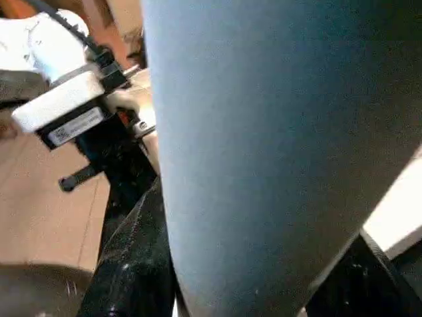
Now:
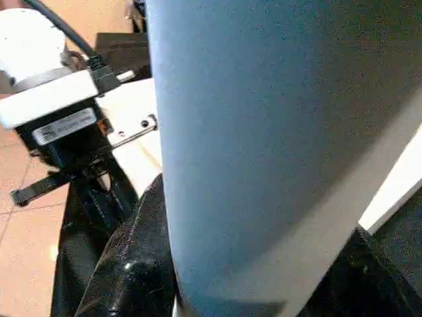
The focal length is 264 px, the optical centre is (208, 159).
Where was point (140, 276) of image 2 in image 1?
on the gripper
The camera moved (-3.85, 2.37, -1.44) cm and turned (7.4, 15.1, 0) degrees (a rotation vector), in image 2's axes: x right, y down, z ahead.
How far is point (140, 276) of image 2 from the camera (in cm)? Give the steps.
Match in image 1: it moves with the camera, so can't triangulate
Depth ≈ 6.4 cm
